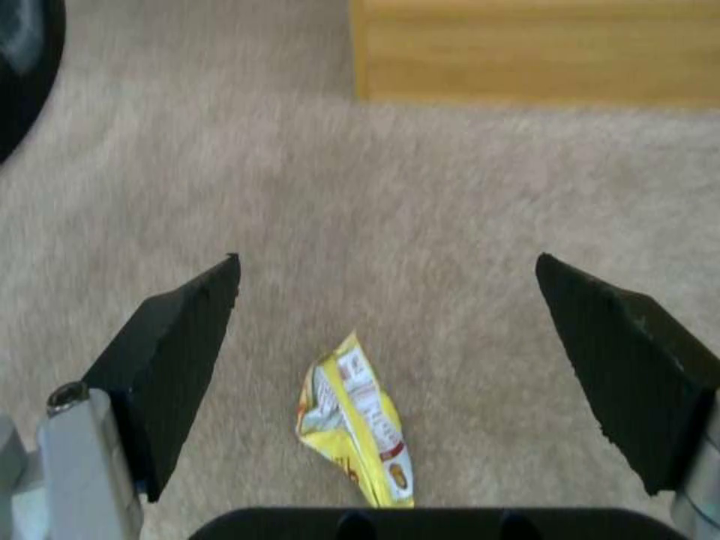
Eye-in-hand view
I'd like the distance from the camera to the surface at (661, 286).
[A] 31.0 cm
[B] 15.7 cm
[A] 31.0 cm
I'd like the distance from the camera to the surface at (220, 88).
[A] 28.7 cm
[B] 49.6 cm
[B] 49.6 cm
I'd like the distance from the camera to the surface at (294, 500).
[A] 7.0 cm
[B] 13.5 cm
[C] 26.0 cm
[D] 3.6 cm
[C] 26.0 cm
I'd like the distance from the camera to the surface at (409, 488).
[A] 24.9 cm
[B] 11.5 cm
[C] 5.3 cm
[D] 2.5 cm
[A] 24.9 cm
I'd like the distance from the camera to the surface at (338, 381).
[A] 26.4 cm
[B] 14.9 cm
[A] 26.4 cm
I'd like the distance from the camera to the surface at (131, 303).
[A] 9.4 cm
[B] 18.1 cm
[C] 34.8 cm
[C] 34.8 cm
